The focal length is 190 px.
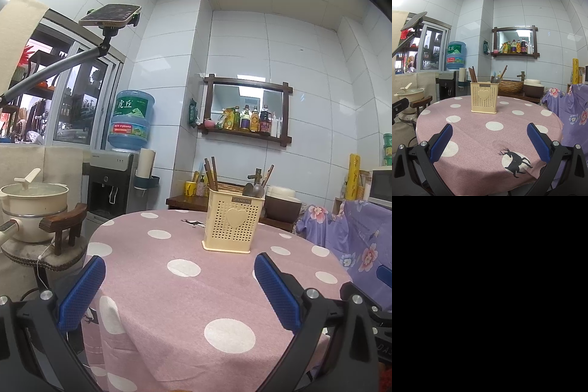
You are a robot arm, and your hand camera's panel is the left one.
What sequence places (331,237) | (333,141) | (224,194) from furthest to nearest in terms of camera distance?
(333,141), (331,237), (224,194)

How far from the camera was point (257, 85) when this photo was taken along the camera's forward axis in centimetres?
132.1

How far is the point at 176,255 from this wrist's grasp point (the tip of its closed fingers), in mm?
307

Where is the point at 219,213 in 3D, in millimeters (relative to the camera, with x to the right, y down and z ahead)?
(59, 42, 460)

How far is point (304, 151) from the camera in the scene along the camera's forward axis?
1322mm

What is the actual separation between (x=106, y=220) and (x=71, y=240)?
53.2 cm

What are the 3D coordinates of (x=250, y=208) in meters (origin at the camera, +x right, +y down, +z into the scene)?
(0.143, 0.032, 0.465)

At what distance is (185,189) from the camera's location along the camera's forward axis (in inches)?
56.45

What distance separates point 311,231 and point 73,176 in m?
1.450

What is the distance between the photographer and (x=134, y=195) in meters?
1.092

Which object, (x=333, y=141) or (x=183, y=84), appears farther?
(x=333, y=141)

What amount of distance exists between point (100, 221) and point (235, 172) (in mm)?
1089

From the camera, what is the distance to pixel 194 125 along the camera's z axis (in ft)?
4.270

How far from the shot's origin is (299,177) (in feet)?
4.452

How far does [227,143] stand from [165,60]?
2.818 feet

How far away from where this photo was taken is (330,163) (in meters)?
1.262

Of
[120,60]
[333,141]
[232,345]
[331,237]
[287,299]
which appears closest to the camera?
[287,299]

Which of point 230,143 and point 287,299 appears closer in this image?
point 287,299

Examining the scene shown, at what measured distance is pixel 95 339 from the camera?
0.759ft

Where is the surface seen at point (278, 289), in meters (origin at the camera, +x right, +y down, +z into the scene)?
(0.043, 0.046, 0.079)

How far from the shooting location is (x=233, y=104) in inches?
56.76

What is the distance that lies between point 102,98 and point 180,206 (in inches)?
37.14

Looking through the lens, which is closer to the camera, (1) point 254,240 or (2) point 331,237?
(1) point 254,240

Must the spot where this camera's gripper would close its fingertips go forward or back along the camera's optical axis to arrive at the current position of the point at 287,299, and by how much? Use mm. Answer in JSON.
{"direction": "back", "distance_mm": 60}

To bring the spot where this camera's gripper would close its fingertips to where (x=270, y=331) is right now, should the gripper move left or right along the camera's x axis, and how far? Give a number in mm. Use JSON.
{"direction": "right", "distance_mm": 124}

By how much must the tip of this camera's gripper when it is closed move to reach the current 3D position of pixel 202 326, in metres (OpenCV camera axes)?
(0.024, 0.136, 0.078)

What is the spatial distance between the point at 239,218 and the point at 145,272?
10.52 inches
